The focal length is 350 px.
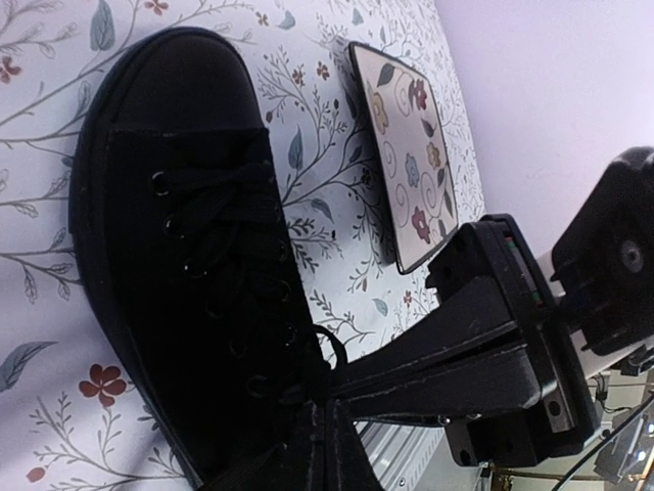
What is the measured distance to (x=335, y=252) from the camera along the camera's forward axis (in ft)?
0.812

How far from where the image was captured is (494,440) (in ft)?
0.383

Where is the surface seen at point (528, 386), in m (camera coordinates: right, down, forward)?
(0.064, 0.045, 0.089)

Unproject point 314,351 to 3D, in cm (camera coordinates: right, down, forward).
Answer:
(-0.4, 4.4, 13.4)

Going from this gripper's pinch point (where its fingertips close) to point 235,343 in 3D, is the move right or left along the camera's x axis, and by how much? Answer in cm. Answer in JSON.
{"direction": "left", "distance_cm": 3.1}

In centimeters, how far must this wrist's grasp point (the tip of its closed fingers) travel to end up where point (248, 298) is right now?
4.7

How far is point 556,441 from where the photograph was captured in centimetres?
9.4

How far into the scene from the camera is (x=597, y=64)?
20.06 inches

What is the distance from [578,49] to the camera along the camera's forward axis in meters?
0.522

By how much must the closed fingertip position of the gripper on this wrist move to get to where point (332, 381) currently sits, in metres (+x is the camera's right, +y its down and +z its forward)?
(0.002, -0.009, 0.008)

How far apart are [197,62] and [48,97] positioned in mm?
65

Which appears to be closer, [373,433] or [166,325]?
[166,325]

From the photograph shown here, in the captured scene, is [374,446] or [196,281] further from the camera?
[374,446]

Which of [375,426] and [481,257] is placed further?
[375,426]

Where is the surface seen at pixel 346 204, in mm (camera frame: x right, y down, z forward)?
(17, -28, 265)

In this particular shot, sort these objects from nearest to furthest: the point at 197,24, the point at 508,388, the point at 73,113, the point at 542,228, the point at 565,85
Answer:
the point at 508,388 < the point at 73,113 < the point at 197,24 < the point at 565,85 < the point at 542,228

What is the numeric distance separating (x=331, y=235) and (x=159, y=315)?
0.154 m

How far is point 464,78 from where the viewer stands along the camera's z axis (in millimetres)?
682

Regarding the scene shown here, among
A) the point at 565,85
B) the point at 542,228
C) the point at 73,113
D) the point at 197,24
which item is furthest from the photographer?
the point at 542,228

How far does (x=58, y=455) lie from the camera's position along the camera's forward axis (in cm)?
9.1

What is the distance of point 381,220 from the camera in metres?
0.308

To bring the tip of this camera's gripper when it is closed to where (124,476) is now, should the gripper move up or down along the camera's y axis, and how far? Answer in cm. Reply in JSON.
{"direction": "down", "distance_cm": 5.1}

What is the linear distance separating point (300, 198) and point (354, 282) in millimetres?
81

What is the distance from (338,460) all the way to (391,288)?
0.256 metres

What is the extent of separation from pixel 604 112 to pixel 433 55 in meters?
0.400

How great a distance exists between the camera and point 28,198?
0.096 meters
